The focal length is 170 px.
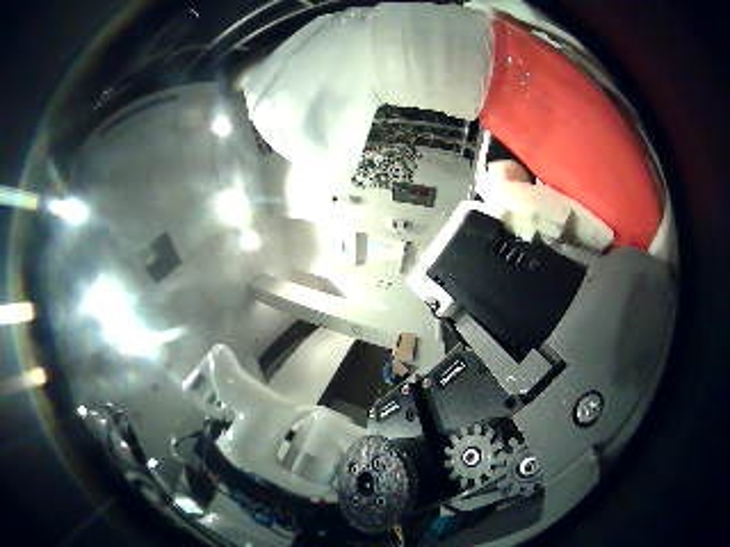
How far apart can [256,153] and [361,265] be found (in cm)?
316.1

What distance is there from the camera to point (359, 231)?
3120 mm

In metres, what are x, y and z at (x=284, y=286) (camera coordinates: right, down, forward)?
(-1.659, 0.350, 3.338)

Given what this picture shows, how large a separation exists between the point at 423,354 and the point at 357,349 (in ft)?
7.177

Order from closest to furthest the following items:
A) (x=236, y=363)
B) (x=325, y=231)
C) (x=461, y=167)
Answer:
(x=236, y=363) < (x=461, y=167) < (x=325, y=231)

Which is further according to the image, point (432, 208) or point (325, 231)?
point (325, 231)

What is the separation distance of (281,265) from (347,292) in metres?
1.787

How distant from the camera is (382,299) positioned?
11.266ft

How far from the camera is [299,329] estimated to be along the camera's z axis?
171.30 inches

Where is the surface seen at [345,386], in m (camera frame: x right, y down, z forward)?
(-0.421, 2.531, 3.270)

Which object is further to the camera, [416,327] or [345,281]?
[345,281]

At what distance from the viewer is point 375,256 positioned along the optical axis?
335.0 centimetres

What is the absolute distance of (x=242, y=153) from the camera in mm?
2378

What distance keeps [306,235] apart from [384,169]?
8.168 ft

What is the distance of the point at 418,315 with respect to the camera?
2.859 m

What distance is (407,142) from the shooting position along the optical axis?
146.2 cm

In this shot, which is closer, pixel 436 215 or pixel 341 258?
pixel 436 215

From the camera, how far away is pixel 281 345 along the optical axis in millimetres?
3855

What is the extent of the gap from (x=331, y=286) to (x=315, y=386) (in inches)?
87.86

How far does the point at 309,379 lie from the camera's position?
311.8 centimetres

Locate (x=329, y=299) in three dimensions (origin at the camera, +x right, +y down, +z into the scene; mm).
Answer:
(-648, 563, 3105)

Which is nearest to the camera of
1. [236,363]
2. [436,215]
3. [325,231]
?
[236,363]

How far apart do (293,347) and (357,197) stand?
3.681 meters
